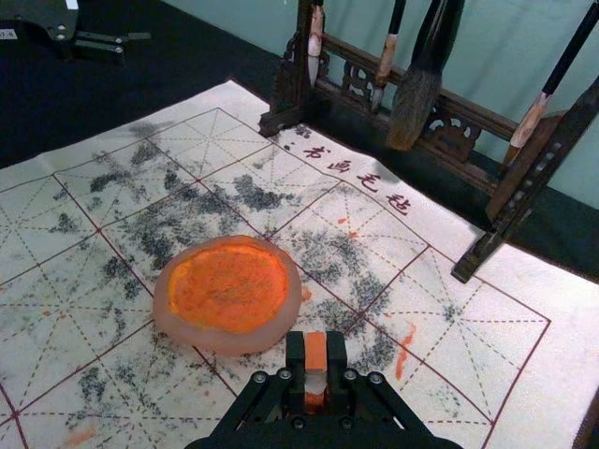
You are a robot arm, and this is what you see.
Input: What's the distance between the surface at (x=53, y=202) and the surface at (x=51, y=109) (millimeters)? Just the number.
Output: 169
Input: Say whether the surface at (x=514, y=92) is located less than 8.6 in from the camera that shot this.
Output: no
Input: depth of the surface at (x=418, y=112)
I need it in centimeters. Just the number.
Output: 27.8
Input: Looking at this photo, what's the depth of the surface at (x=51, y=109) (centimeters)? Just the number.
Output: 42.8
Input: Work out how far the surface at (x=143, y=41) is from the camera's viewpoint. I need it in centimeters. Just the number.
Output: 31.6
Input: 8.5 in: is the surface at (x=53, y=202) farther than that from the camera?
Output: yes
